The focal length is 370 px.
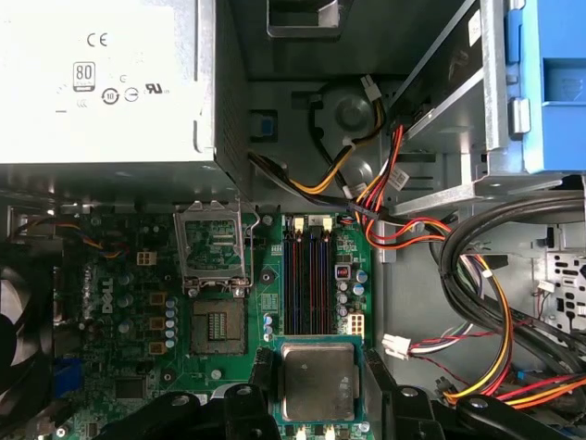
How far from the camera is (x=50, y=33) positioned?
0.468 ft

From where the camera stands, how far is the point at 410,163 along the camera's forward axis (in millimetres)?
290

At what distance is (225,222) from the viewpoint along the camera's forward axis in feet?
0.91

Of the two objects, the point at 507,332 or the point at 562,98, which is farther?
the point at 507,332

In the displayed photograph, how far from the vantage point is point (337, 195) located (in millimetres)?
292

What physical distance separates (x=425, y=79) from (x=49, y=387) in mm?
293

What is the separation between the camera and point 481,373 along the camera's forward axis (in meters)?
0.29

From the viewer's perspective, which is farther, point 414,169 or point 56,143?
point 414,169

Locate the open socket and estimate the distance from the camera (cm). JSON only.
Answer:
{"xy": [217, 326], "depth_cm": 27.4}

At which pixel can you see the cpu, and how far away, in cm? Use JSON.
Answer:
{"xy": [318, 377], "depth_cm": 14.7}

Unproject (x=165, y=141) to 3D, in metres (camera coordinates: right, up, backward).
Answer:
(-0.049, 0.030, -0.141)

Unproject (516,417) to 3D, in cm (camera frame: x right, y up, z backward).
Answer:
(6.0, -5.3, -9.6)

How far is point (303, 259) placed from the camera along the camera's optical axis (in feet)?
0.90

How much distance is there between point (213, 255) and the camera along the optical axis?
278 millimetres

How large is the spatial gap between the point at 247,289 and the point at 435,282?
0.15 meters

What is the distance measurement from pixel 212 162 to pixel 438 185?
8.16 inches

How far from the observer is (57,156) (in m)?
0.14

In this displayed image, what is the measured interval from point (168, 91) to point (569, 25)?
15.1 cm

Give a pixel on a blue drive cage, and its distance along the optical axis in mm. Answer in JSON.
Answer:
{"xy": [553, 86], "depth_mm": 138}

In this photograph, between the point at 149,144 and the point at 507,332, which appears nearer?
the point at 149,144
